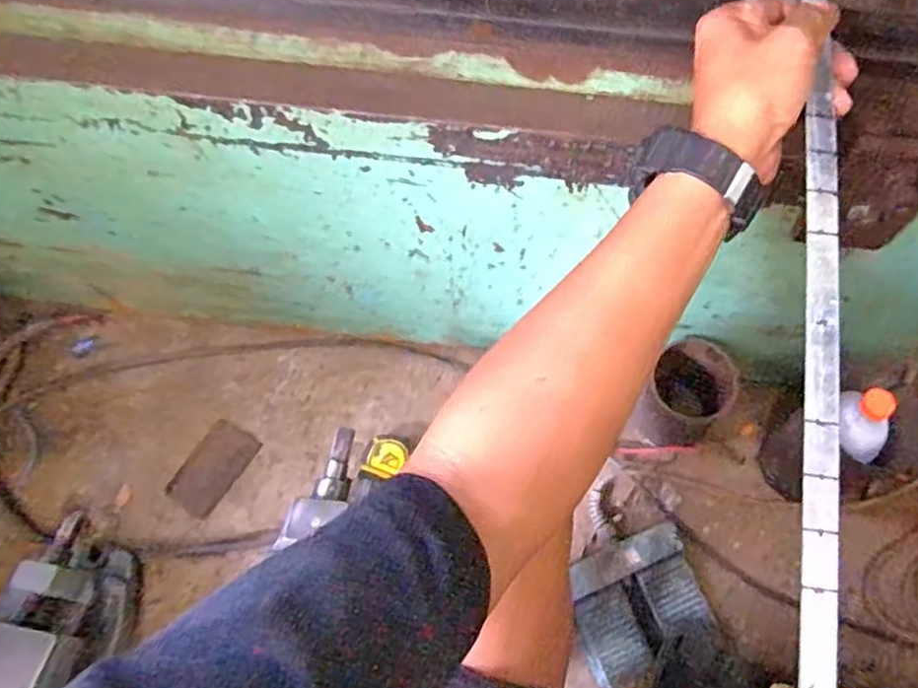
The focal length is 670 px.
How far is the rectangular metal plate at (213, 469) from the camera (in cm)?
90.0
